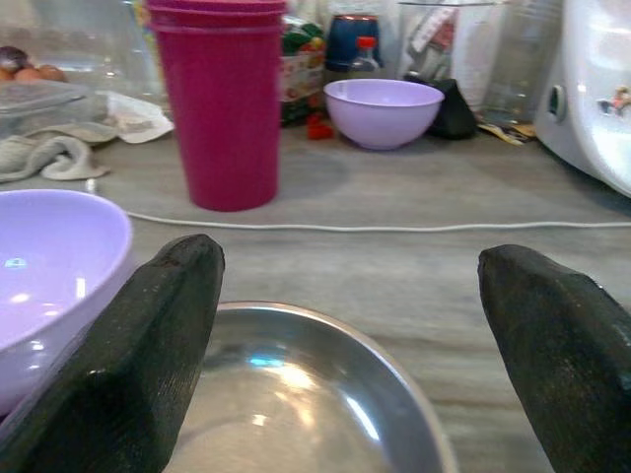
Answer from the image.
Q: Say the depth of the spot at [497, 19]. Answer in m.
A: 0.508 metres
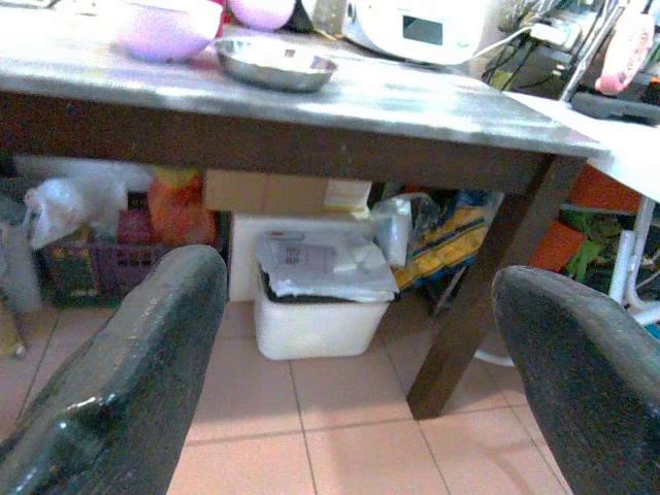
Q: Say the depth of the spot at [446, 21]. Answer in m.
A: 0.877 metres
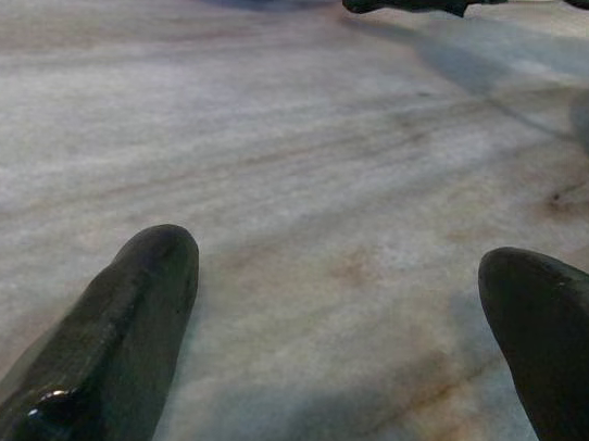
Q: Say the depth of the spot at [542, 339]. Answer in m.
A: 0.075 metres
